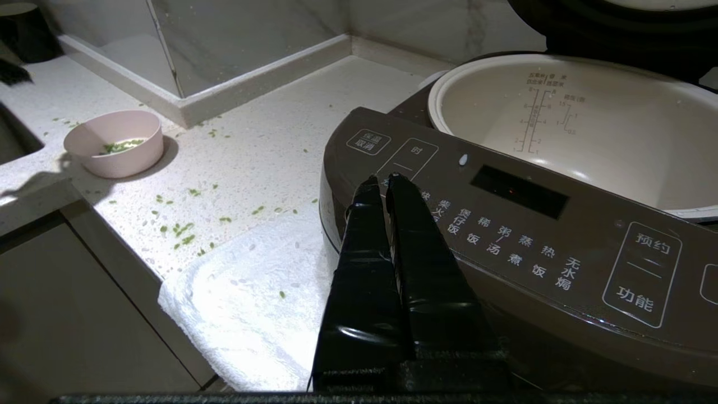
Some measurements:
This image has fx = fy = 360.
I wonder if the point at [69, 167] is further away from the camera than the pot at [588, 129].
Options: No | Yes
Yes
